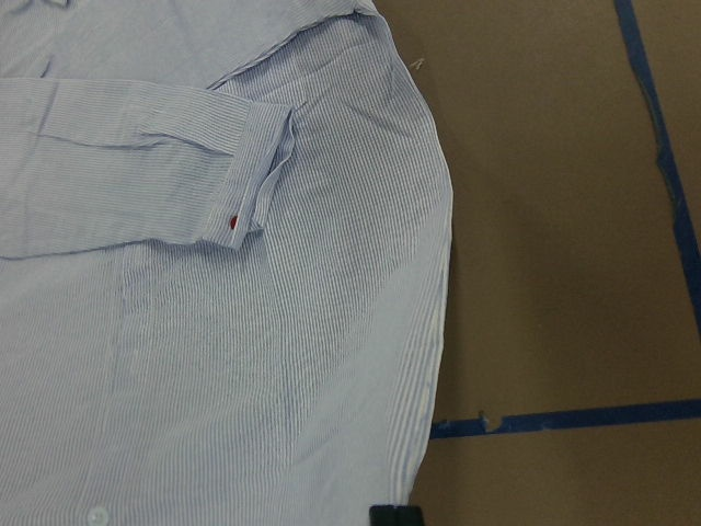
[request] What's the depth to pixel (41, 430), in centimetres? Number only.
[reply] 35.0
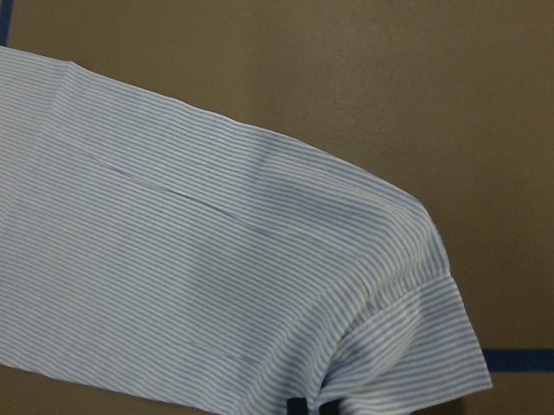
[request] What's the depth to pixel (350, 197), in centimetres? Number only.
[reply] 20.5
